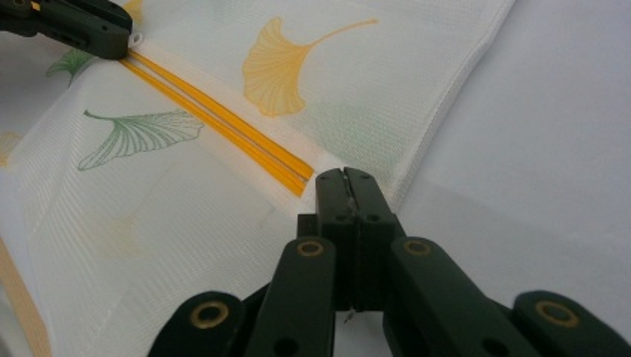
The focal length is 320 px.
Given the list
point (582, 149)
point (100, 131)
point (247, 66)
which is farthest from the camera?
point (100, 131)

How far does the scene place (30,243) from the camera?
0.16 m

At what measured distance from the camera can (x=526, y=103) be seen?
10.3cm

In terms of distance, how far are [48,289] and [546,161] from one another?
19.8 cm

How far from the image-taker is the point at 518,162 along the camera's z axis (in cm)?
9.8

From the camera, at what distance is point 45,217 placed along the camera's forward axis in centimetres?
16.5

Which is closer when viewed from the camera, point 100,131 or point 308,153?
point 308,153

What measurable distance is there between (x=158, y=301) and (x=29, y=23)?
0.17 m

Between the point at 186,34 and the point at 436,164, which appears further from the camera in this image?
the point at 186,34

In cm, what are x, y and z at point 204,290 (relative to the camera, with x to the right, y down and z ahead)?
(-3.6, 3.6, 10.4)

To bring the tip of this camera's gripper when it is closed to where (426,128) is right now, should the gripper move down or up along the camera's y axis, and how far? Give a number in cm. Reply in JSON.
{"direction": "up", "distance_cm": 2.2}

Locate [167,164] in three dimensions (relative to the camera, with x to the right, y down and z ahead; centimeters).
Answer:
(-6.5, -0.6, 14.3)

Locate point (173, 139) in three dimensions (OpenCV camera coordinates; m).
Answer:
(-0.066, -0.018, 0.151)

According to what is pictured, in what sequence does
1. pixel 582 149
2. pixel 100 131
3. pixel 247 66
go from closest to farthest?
pixel 582 149 → pixel 247 66 → pixel 100 131

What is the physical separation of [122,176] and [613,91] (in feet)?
0.63

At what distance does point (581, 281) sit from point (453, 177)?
4.2cm

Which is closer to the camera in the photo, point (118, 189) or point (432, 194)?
point (432, 194)

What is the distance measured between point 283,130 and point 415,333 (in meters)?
0.08

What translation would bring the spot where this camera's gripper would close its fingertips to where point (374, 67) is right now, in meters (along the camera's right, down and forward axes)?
(0.012, -0.046, 0.002)

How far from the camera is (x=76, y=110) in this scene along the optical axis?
18.4cm

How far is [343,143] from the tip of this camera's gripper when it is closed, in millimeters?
19

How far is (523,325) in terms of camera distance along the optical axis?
0.174 feet

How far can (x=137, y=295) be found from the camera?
115 mm

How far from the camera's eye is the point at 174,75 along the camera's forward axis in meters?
0.17

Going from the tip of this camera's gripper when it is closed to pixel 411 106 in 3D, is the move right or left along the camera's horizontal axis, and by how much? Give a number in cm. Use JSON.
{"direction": "right", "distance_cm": 2.1}

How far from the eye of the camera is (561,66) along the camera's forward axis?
4.05 inches

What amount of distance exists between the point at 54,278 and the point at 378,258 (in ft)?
0.49
